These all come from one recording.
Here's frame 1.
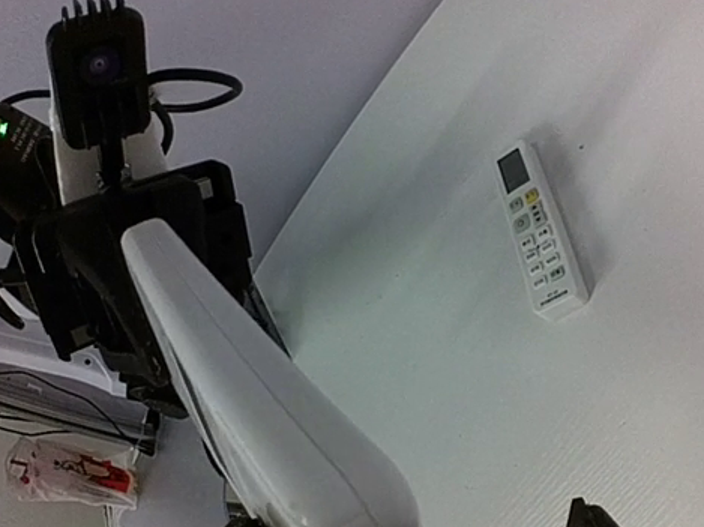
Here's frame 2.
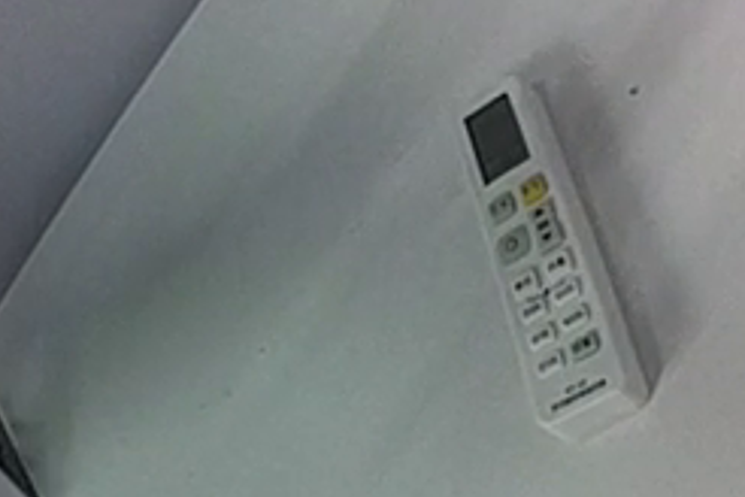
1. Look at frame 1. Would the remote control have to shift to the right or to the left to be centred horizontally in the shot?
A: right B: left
B
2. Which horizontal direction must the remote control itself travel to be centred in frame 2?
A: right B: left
B
